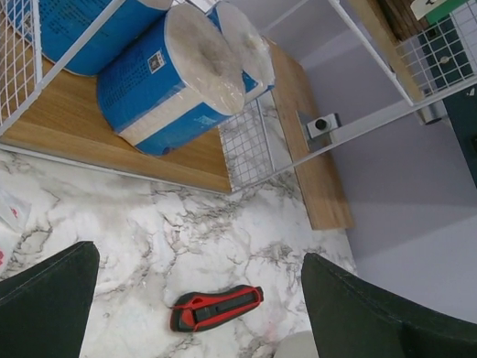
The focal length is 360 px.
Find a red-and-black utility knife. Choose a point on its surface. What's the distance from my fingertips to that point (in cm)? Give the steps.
Where the fingertips would meet: pixel (194, 262), depth ~ 14.9 cm
Red-and-black utility knife: pixel (199, 312), depth ~ 36.2 cm
Ahead = object depth - fingertip depth = 36.2 - 14.9 = 21.3 cm
Right of the fingertips ~ -0.5 cm
Down from the fingertips ~ 7.8 cm
Straight-line distance = sqrt(ahead**2 + right**2 + down**2) = sqrt(21.3**2 + (-0.5)**2 + 7.8**2) = 22.7 cm
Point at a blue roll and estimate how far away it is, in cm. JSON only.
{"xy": [66, 13], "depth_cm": 28.0}
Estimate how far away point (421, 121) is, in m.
0.633
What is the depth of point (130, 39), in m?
0.312
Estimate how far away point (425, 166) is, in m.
0.772
